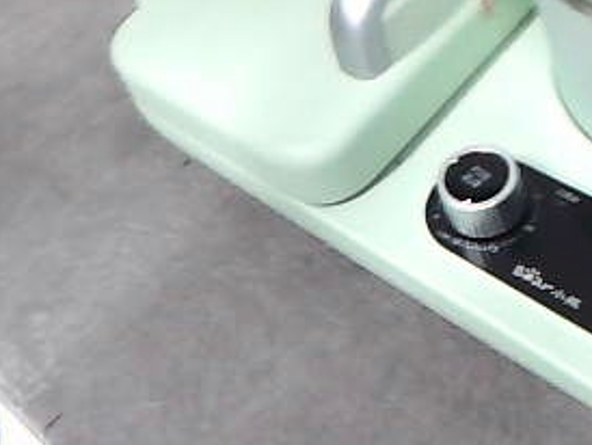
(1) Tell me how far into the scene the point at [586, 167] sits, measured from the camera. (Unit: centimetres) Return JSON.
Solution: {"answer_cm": 38.9}
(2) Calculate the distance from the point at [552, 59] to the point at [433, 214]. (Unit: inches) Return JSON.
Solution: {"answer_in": 3.2}
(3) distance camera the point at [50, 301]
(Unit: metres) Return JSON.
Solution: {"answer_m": 0.520}
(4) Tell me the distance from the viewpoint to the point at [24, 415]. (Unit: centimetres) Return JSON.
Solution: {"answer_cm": 48.4}
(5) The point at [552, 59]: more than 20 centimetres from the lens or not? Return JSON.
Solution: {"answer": true}
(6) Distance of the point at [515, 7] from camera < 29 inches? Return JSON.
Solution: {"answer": true}
